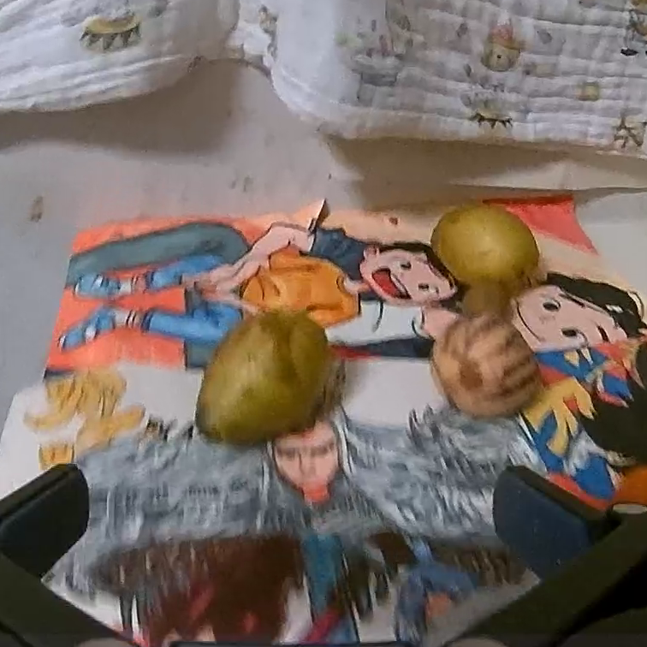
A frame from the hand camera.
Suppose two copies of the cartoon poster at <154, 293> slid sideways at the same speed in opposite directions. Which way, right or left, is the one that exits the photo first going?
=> left
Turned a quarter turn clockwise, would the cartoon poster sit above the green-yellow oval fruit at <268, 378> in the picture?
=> yes
